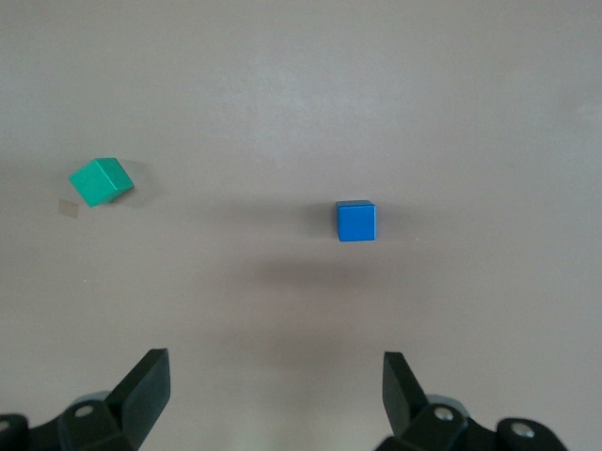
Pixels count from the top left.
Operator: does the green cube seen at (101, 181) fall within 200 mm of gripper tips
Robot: no
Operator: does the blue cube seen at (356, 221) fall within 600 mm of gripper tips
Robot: yes
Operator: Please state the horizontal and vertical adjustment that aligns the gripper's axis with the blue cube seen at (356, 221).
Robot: right by 86 mm, up by 29 mm
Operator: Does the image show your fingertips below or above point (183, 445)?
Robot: above
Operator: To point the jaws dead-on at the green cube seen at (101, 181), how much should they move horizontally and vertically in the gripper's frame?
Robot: left by 258 mm, up by 83 mm
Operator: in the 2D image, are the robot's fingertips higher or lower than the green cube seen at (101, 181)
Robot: lower
